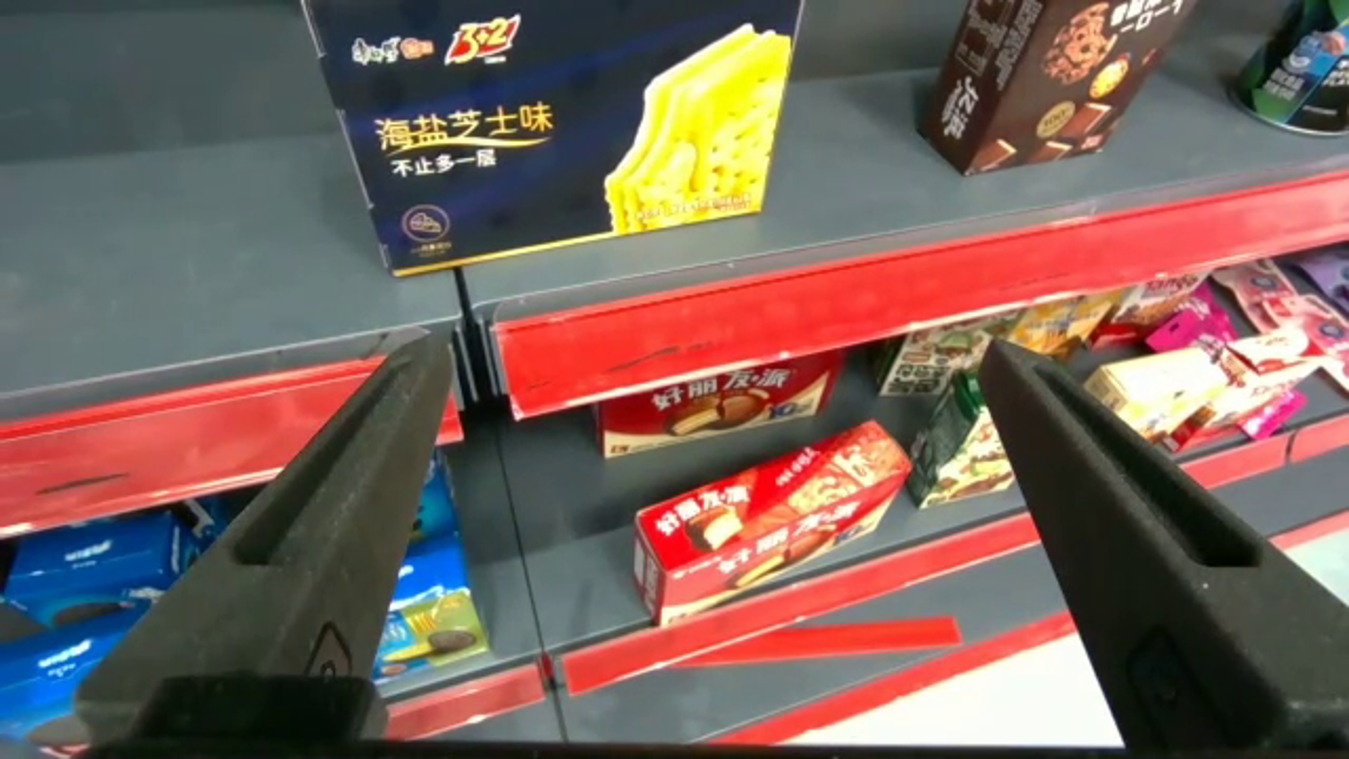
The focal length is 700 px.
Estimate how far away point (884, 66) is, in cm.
42.8
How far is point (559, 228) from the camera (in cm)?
29.7
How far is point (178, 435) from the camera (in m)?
0.248
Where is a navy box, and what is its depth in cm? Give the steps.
Position in the image: (559, 127)
Endpoints: (344, 138), (774, 138)
Apparent size = 774 - 344 = 430 px
Physical size ≈ 16.5 cm
Depth = focal length × physical size / apparent size = 700 × 16.5 / 430 = 26.9 cm
